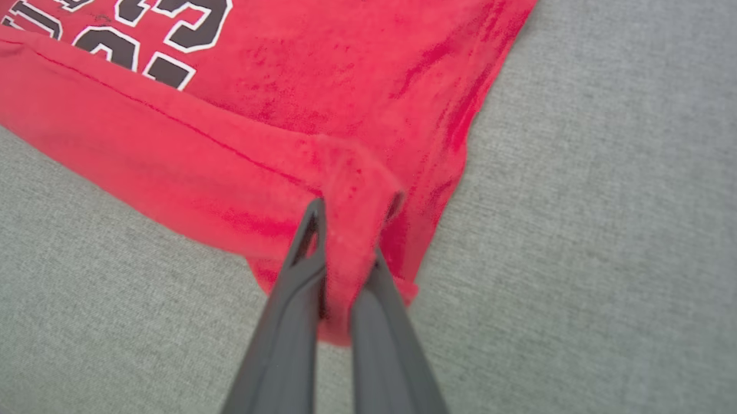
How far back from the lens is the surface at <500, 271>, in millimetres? It's roughly 152 millimetres from the lens.
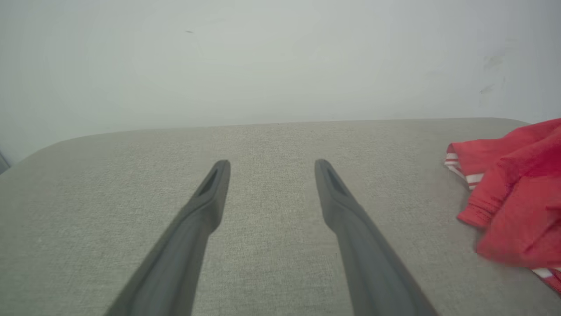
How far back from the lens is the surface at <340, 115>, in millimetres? It's roughly 634 millimetres from the lens.
